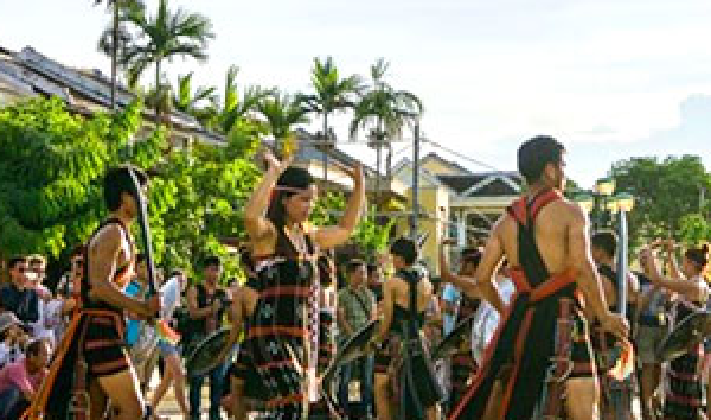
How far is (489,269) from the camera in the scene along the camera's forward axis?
358 inches

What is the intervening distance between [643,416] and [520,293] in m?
11.2

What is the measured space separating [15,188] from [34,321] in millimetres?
17437

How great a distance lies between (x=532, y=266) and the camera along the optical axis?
8.82m

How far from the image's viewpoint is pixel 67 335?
10.3m

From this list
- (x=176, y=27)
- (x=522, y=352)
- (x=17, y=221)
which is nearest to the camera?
(x=522, y=352)

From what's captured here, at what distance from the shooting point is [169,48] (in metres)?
51.0

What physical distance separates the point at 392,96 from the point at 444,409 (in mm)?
41821

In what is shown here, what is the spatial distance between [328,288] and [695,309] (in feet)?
14.3

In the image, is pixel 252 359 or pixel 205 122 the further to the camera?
pixel 205 122

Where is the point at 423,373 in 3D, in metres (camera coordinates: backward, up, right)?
(-15.49, -1.49, 0.62)

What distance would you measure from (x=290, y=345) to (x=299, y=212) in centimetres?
80

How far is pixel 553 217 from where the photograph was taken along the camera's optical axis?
8.74 m

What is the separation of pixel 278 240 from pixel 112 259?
984 mm

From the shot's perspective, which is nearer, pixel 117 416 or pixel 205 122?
pixel 117 416

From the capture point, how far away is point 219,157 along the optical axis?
144 ft

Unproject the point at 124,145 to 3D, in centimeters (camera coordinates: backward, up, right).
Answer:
(-3834, 143, -513)

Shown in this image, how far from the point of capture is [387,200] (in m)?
70.9

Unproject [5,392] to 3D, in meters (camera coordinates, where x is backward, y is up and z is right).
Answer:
(-16.98, -1.78, -3.40)

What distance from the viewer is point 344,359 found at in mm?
16206

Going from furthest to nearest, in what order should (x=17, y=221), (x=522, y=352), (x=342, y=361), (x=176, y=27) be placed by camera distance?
(x=176, y=27), (x=17, y=221), (x=342, y=361), (x=522, y=352)

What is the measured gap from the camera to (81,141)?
36.5 m

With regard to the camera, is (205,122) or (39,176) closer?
(39,176)
